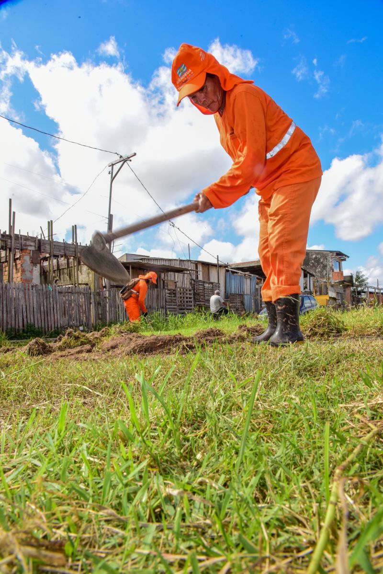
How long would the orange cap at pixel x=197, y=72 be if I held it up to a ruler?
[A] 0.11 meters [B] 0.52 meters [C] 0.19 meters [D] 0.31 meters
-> [B]
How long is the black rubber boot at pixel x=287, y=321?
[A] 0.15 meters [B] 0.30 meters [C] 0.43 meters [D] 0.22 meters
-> [B]
